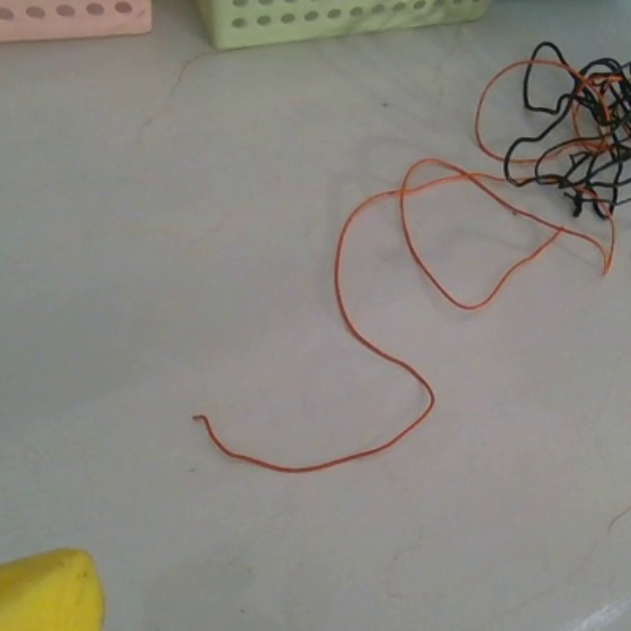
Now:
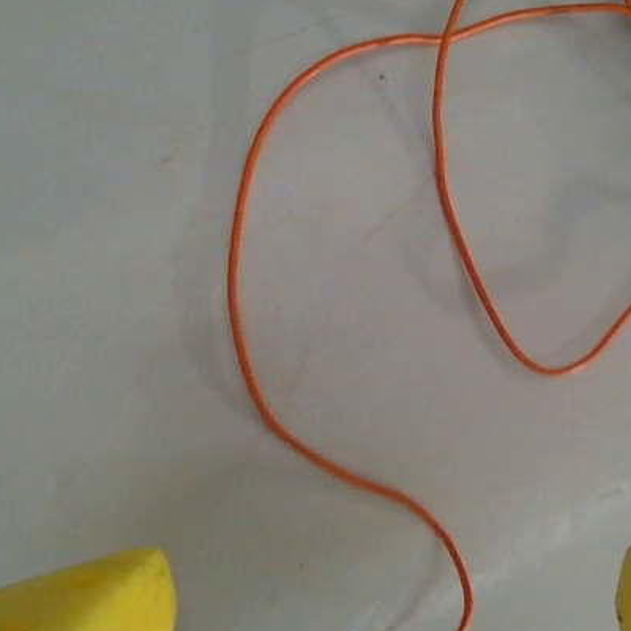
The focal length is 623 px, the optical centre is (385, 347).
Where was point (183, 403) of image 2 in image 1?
[320, 320]
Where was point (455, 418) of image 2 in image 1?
[426, 328]
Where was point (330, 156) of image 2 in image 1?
[368, 233]
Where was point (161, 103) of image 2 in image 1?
[306, 218]
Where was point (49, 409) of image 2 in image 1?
[273, 321]
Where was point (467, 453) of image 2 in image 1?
[433, 342]
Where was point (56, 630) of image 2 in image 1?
on the gripper
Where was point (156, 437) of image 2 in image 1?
[311, 332]
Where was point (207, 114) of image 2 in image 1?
[322, 221]
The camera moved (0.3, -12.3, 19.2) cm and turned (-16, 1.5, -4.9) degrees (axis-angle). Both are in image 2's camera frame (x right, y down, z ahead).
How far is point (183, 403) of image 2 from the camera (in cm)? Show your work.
Same point in image 1: (320, 320)
Lens distortion: small
Without the rotation = (320, 320) rotated by (16, -1.5, 4.9) degrees = (310, 132)
Disparity in y = 132 - 403 = -271 px
Pixels from centre = 132 - 347 = -215 px
Depth = (focal length * move down - pixels from centre * move ahead) / disparity = (623 * (-12.3) - (-215) * 19.2) / (-271) = (-7662.9 - (-4128)) / (-271) = -3534.9 / (-271) = 13.0 cm
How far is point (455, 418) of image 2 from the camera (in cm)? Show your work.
Same point in image 1: (426, 328)
Lens distortion: small
Without the rotation = (426, 328) rotated by (16, -1.5, 4.9) degrees = (420, 151)
Disparity in y = 151 - 418 = -267 px
Pixels from centre = 151 - 347 = -196 px
Depth = (focal length * move down - pixels from centre * move ahead) / disparity = (623 * (-12.3) - (-196) * 19.2) / (-267) = (-7662.9 - (-3763.2)) / (-267) = -3899.7 / (-267) = 14.6 cm
